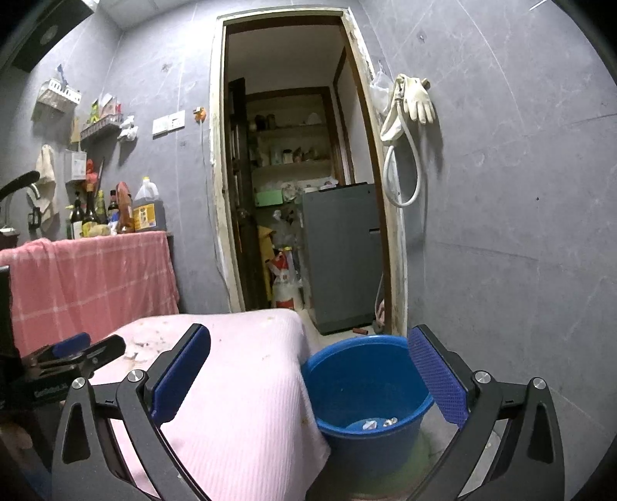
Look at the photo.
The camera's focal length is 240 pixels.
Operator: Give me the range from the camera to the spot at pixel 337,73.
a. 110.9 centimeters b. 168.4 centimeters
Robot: b
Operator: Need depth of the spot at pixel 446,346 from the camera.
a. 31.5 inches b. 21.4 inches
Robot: a
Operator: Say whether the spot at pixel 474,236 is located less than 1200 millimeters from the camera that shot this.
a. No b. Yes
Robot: b
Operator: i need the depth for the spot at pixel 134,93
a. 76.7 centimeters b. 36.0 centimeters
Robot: a
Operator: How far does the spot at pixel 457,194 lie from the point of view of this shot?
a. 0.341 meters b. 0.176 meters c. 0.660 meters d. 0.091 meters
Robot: c
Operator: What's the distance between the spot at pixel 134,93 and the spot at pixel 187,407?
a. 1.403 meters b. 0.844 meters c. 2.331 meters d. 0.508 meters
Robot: a
